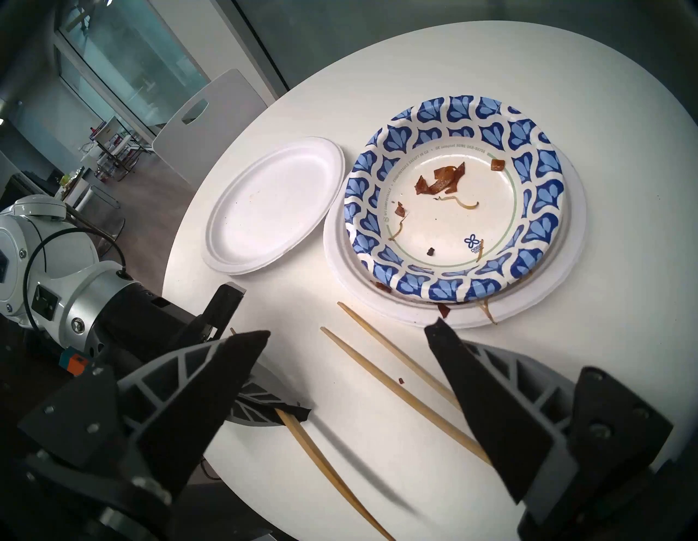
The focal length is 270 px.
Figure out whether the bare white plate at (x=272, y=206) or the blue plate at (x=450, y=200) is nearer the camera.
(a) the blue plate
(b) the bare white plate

(a) the blue plate

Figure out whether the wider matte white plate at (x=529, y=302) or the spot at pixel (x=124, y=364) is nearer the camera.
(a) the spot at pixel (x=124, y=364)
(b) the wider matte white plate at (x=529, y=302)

(a) the spot at pixel (x=124, y=364)

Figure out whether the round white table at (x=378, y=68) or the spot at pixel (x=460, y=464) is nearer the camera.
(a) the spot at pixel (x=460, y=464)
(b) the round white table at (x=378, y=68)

(a) the spot at pixel (x=460, y=464)

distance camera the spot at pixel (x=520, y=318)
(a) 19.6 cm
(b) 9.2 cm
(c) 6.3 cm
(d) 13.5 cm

(a) 19.6 cm

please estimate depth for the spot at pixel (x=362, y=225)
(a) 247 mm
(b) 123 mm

(a) 247 mm

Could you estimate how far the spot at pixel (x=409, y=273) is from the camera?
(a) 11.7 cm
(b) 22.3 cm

(b) 22.3 cm

